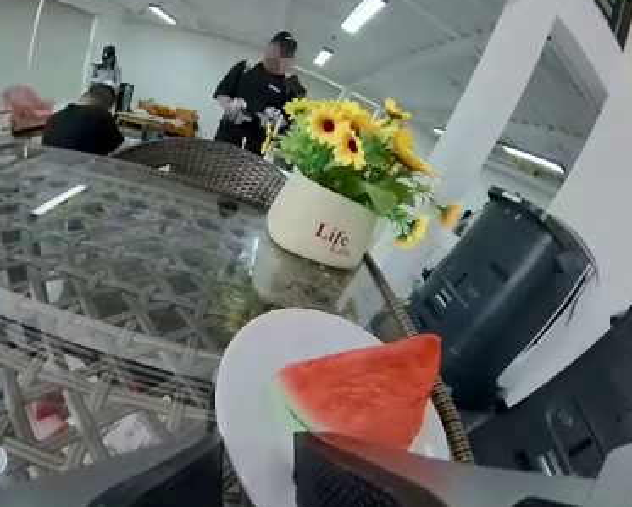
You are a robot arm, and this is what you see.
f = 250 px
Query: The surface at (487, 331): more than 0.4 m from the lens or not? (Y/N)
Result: Y.
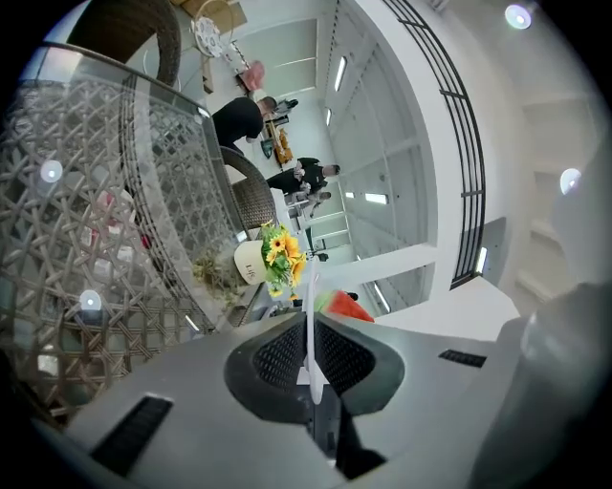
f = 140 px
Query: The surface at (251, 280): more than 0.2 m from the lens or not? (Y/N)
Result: Y.
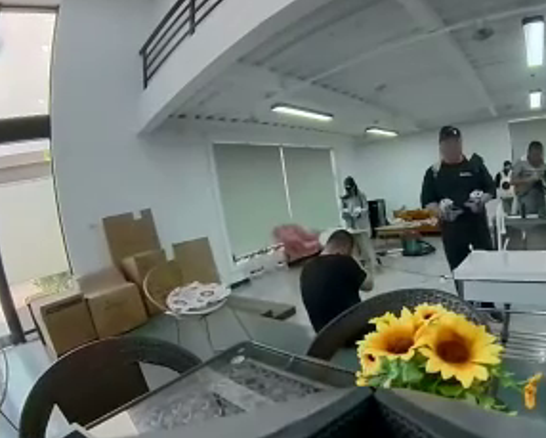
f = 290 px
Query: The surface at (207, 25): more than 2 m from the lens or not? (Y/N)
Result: Y.
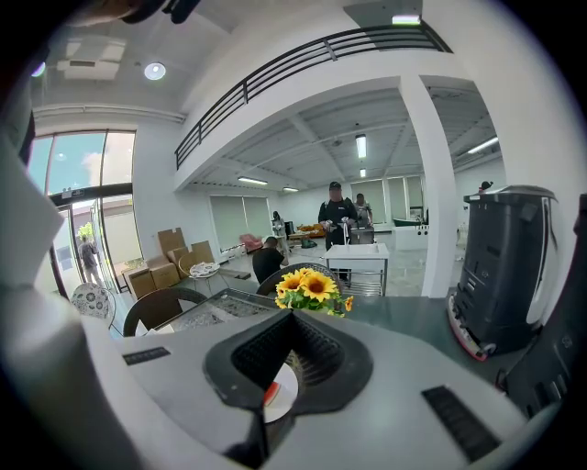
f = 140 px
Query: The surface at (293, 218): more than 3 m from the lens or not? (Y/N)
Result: Y.
